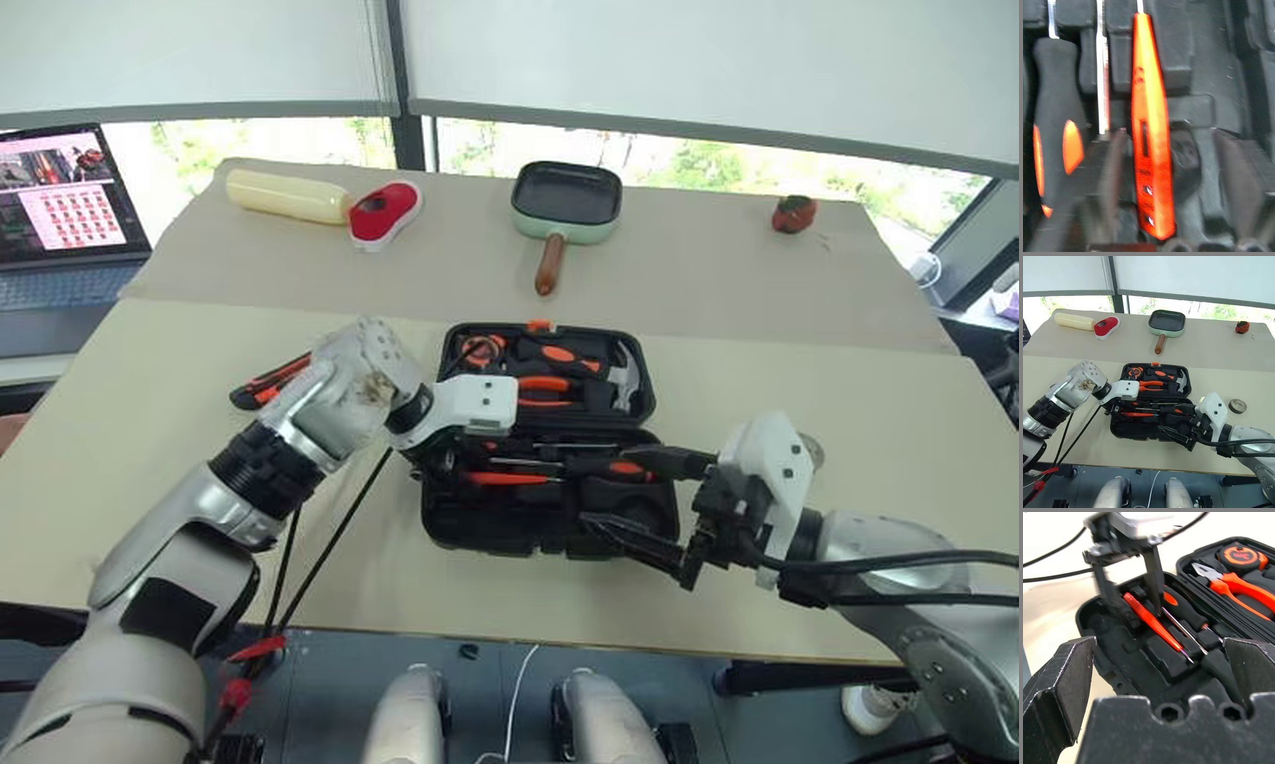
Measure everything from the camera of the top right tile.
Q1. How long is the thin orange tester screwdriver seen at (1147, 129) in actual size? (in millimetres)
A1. ~108 mm

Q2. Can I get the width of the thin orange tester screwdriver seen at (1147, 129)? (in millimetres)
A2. ~19 mm

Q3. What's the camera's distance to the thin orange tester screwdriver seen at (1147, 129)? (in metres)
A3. ~0.099 m

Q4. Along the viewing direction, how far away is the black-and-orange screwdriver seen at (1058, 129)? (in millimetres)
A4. ~92 mm

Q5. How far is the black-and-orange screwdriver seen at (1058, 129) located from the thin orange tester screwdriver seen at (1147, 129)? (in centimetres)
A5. ~3.9 cm

